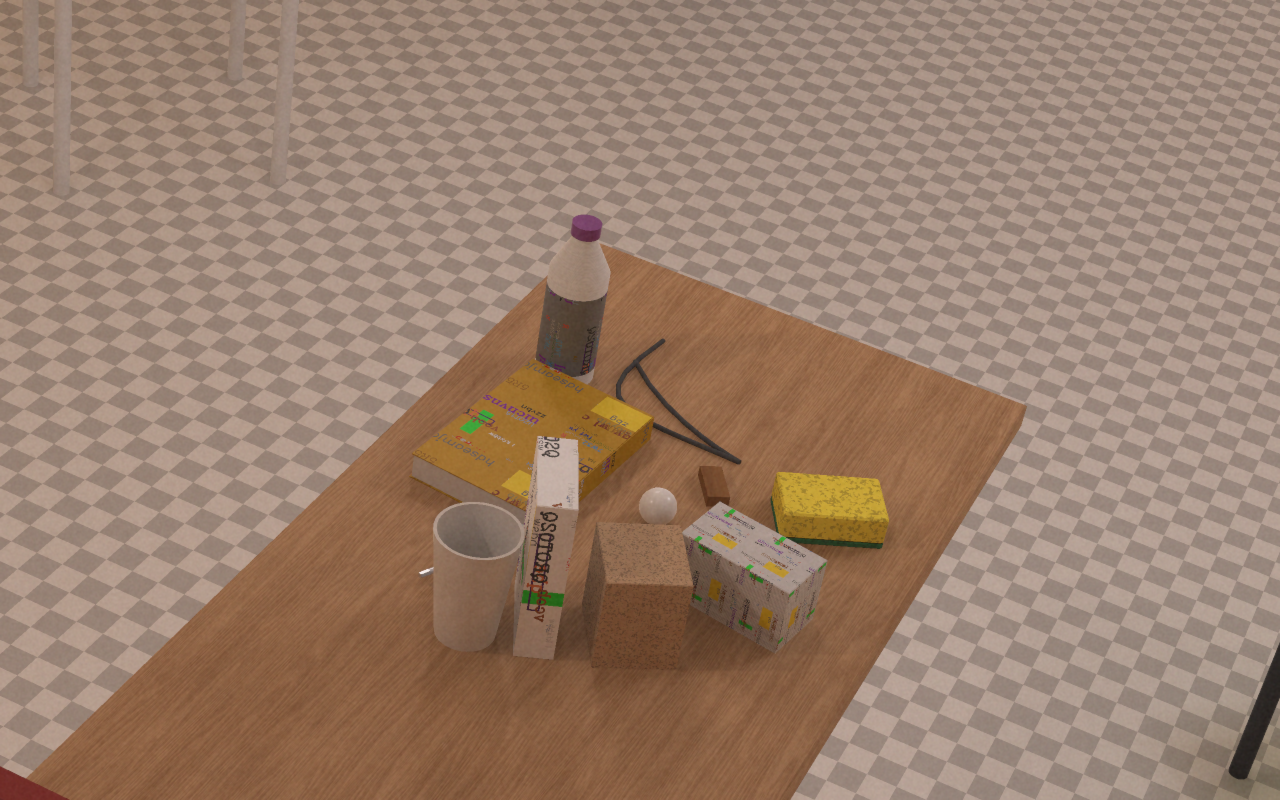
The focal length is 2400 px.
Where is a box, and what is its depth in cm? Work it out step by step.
Pixel: (752, 576)
Endpoints: (685, 543), (813, 613)
Size in pixels = √((813 − 685)² + (613 − 543)²) = 146 px
Actual size ≈ 13.4 cm
Distance from the camera = focal length × actual size ÷ size in pixels = 2400 × 13.4 ÷ 146 = 220.3 cm
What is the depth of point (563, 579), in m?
2.05
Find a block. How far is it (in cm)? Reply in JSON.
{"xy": [713, 485], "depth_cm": 232.7}
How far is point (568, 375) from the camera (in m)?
2.43
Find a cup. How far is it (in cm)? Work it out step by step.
Pixel: (472, 572)
Endpoints: (478, 502), (478, 649)
Size in pixels = 649 − 502 = 147 px
Actual size ≈ 12.9 cm
Distance from the camera = focal length × actual size ÷ size in pixels = 2400 × 12.9 ÷ 147 = 210.6 cm
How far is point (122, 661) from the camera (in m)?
3.23
